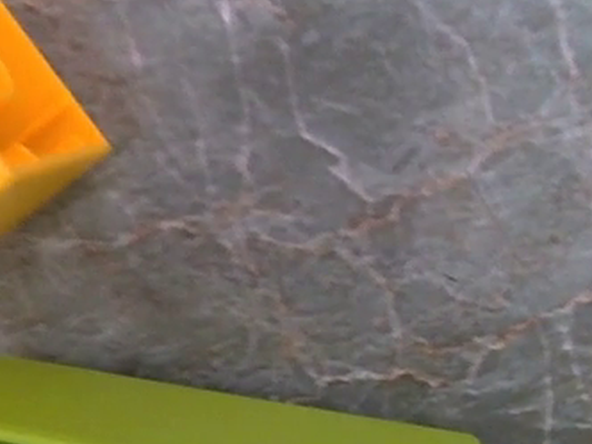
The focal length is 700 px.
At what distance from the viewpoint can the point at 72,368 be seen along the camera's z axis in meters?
0.091

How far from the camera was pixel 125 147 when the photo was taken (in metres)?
0.087

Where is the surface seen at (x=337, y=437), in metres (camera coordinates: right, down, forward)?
(0.005, 0.026, 0.085)

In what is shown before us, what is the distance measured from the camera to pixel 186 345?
92mm

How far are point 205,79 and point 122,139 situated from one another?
0.013m

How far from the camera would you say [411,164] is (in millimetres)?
87

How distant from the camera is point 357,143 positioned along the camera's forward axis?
0.285ft

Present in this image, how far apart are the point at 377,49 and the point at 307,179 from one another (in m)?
0.017

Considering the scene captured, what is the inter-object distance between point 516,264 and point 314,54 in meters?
0.036

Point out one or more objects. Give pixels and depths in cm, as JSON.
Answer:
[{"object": "grey marbled table", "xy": [446, 102], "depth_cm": 8.6}]

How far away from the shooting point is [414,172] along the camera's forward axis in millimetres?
87

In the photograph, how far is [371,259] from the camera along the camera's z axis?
89mm

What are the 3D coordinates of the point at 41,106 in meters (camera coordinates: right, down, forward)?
(-0.029, -0.013, 0.078)

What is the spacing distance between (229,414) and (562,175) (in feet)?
0.163

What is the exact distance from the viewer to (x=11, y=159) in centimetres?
6.1
